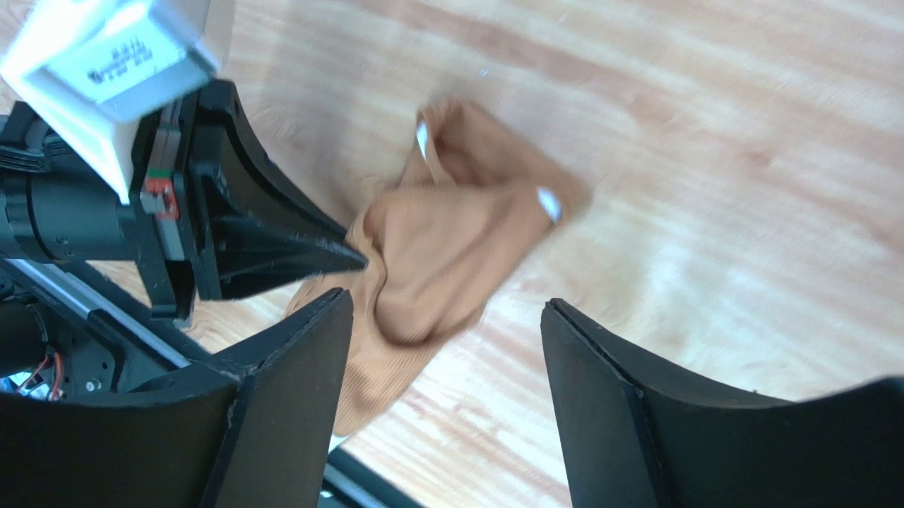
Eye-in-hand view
After going 4 centimetres forward, am I still short of the brown cloth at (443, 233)? Write 1 for yes and 0 for no. -> 1
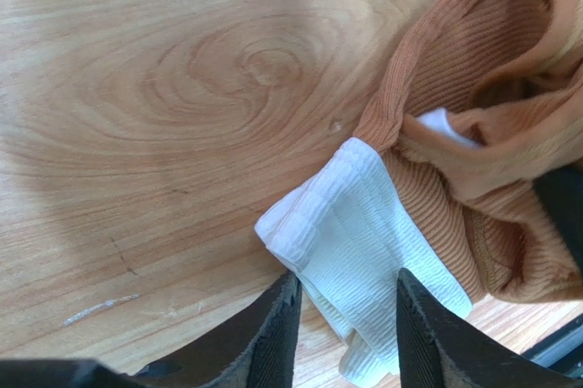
After going 1.8 centimetres forward, am I still short of the ribbed brown cloth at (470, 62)? Write 1 for yes and 0 for no. -> 1
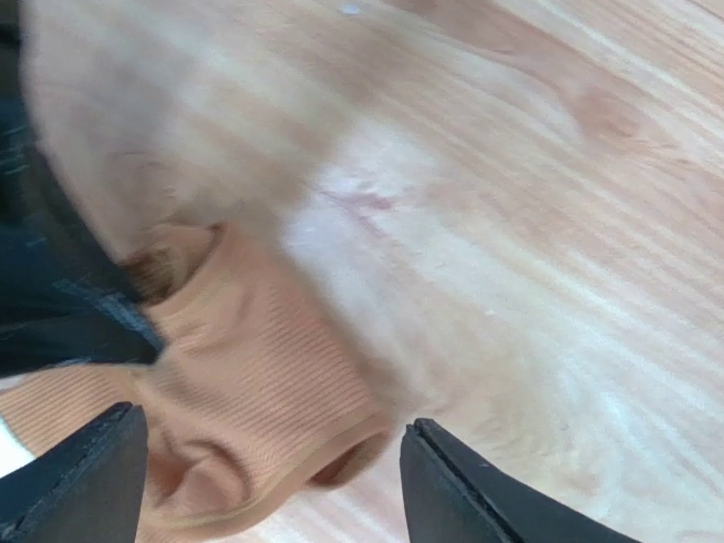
After going 2.1 centimetres forward, am I still short of the brown fabric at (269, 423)? Write 1 for yes and 0 for no. -> 1
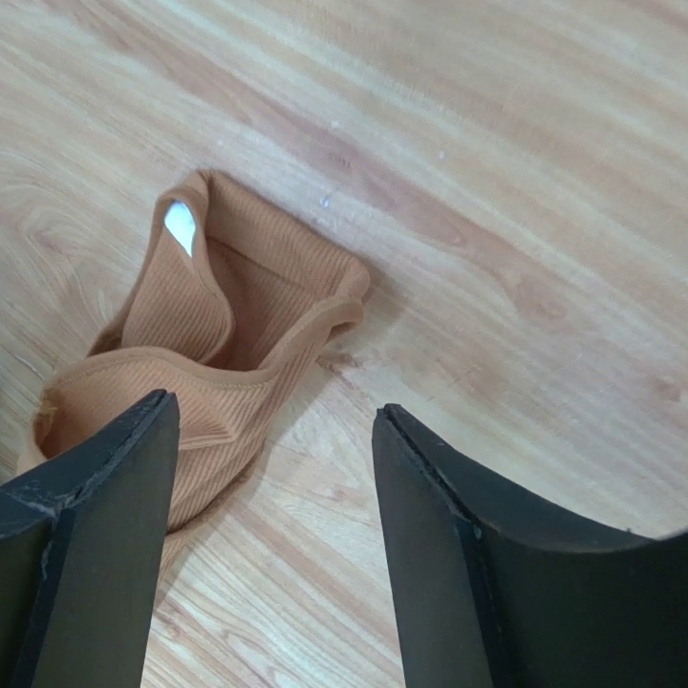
After going 5 centimetres forward, am I still short of the brown fabric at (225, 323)? Write 1 for yes and 0 for no. -> 1
